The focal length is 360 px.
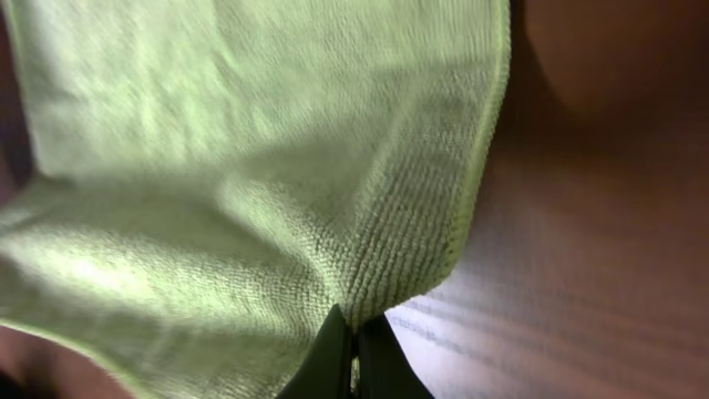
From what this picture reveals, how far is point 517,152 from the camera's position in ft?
0.43

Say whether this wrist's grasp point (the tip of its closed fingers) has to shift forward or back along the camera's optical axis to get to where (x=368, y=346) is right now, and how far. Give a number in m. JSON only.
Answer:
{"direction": "back", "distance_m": 0.026}

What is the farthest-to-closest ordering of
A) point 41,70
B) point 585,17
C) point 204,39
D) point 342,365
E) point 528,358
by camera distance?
point 41,70 > point 204,39 > point 528,358 > point 585,17 > point 342,365

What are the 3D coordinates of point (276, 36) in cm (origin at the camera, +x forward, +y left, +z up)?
(16.3, 3.4, 7.4)

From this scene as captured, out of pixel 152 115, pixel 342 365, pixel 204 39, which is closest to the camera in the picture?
pixel 342 365

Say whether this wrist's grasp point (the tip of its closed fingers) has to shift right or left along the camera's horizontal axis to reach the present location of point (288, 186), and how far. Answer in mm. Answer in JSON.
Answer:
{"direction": "left", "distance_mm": 28}

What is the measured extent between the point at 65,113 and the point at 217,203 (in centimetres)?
14.6

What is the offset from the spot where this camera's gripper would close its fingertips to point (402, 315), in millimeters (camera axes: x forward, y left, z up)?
(69, -24, -19)

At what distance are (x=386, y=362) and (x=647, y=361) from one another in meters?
0.12

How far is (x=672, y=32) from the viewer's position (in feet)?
0.35

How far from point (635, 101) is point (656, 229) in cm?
4.3

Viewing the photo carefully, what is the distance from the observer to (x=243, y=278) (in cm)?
16.6

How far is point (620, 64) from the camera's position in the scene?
0.11m

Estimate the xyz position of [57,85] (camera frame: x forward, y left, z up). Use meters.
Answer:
(0.239, 0.198, 0.075)

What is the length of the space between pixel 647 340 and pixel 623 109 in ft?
0.27

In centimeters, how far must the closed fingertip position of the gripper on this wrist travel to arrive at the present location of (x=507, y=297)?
7.9

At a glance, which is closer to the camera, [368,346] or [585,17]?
[368,346]

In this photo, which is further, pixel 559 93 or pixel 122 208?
pixel 122 208

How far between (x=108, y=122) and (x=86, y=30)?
0.06 m

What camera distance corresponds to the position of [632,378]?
129 mm

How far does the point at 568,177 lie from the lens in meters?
0.13

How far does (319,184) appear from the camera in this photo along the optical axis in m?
0.15

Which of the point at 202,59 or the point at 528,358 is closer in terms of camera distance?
the point at 528,358

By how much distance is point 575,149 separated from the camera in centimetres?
12.4

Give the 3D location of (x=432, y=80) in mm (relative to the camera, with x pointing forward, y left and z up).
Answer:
(138, -31, 45)

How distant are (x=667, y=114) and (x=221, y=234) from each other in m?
0.19

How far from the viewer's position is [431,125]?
0.430 ft
